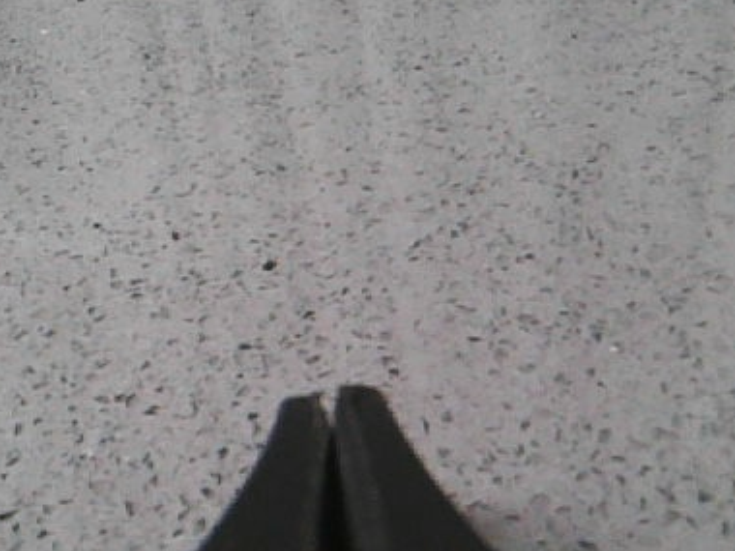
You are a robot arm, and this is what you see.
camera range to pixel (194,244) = 8.8in
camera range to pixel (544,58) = 10.5in
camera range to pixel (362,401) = 4.4in
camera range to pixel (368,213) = 8.8in
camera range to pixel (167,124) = 10.4in
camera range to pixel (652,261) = 7.9in
